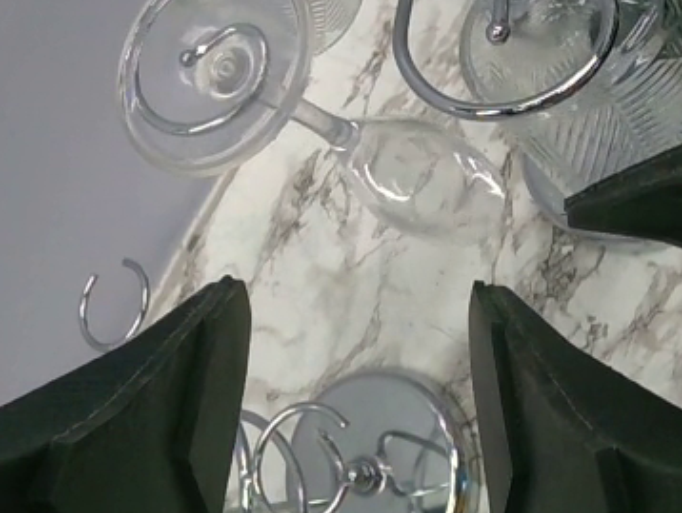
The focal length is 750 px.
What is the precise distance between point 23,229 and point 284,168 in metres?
0.21

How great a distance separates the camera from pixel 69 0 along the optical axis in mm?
526

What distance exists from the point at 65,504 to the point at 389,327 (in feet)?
1.60

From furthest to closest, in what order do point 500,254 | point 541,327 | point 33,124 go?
1. point 33,124
2. point 500,254
3. point 541,327

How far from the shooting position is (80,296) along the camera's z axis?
2.113ft

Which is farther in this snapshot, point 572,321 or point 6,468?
point 572,321

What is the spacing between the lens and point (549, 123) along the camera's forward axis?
7.99 inches

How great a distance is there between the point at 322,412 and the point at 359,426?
0.03m

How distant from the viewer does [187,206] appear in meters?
0.69

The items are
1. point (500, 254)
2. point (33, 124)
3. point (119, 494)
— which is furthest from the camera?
point (33, 124)

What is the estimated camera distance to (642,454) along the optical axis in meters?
0.07

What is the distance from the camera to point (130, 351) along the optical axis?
0.360 ft

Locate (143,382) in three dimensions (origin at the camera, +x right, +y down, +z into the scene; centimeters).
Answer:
(-2.5, 1.6, 9.7)

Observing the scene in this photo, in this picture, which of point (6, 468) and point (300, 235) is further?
point (300, 235)

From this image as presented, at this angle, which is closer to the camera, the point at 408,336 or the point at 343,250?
the point at 408,336

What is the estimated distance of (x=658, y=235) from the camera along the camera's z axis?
21.6 centimetres

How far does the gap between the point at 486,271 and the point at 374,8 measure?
26.1 centimetres

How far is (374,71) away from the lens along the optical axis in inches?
24.33

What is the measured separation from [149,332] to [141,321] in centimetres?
60.6

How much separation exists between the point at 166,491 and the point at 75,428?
26 millimetres

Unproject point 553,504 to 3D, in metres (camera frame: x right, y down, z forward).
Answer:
(0.024, 0.027, 0.083)

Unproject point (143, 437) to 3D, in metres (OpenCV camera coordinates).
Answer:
(-0.024, 0.022, 0.094)

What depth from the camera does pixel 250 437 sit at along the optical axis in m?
0.60
